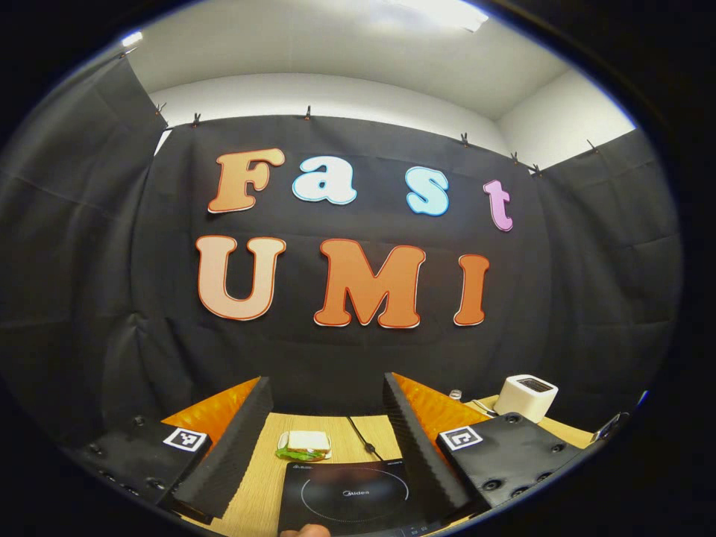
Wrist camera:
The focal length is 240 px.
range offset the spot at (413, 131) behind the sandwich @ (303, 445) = 54.3 cm
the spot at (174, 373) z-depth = 59.1 cm
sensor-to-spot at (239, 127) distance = 79.1 cm
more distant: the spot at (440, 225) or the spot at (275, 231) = The spot at (440, 225)
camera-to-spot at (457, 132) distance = 134.9 cm
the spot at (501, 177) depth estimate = 103.5 cm
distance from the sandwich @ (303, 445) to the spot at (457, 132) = 204.4 cm
